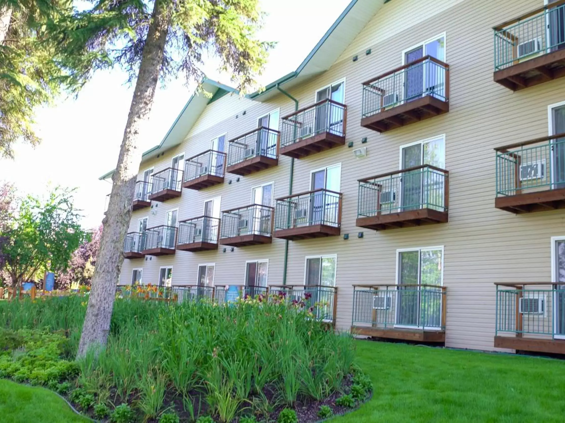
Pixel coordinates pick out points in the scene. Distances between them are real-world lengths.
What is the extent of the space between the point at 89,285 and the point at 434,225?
32.3 meters

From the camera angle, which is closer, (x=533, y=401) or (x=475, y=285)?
(x=533, y=401)

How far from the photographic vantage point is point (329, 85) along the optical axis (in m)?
19.4

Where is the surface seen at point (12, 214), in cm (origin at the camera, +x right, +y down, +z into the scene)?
(-1797, 21, 3689)

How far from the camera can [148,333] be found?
341 inches

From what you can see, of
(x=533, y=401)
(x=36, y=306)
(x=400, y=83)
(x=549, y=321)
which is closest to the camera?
(x=533, y=401)

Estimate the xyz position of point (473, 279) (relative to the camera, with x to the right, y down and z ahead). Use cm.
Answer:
(455, 162, 1314)

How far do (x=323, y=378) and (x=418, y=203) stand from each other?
7.60 metres

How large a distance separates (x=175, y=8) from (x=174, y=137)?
17727 mm

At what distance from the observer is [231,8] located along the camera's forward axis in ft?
39.2

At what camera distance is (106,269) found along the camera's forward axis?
33.2ft

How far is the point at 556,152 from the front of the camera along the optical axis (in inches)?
449

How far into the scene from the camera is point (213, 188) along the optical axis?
2494 centimetres

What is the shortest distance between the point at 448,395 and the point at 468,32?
1079 cm

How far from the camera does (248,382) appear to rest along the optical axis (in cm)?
713

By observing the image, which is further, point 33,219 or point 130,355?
point 33,219

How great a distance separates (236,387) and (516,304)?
7.21m

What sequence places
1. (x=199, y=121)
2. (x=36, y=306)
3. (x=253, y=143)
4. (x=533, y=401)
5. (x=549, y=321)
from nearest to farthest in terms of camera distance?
(x=533, y=401), (x=549, y=321), (x=36, y=306), (x=253, y=143), (x=199, y=121)

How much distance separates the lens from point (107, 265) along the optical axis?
1012 centimetres

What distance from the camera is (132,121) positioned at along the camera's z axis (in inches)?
426

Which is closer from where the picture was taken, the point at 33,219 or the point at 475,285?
the point at 475,285

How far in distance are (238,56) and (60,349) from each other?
7.75 metres

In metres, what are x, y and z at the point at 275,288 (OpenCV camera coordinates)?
(-0.26, 2.70, 19.45)
